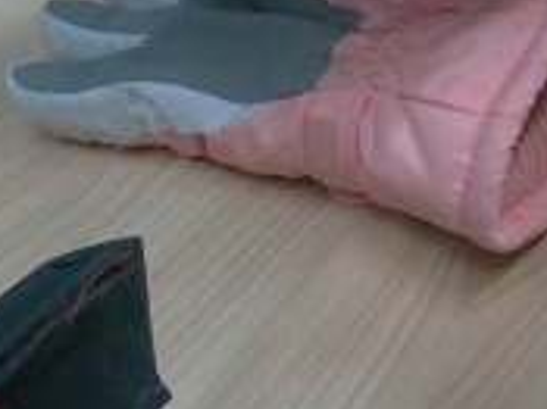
Which is farther from the spot the photo was taken from, the spot at pixel 529,344 or the spot at pixel 373,10? Answer in a sentence.
Between the spot at pixel 373,10 and the spot at pixel 529,344, the one that lies farther from the camera is the spot at pixel 373,10.
What's the distance to the spot at pixel 207,366 from the camera position? Use m. Answer in a sentence.
In camera coordinates, the spot at pixel 207,366 has a depth of 0.166 m.
Distance from camera to the spot at pixel 361,360: does it exceed 0.3 m? (yes/no)
No
what depth is the spot at pixel 320,329 at
Use m. Answer in a sentence.
The distance from the camera to the spot at pixel 320,329 is 0.165 m.
Which is the more distant of the spot at pixel 7,10 and the spot at pixel 470,273? Answer in a sentence.
Checking the spot at pixel 7,10 against the spot at pixel 470,273, the farther from the camera turns out to be the spot at pixel 7,10.
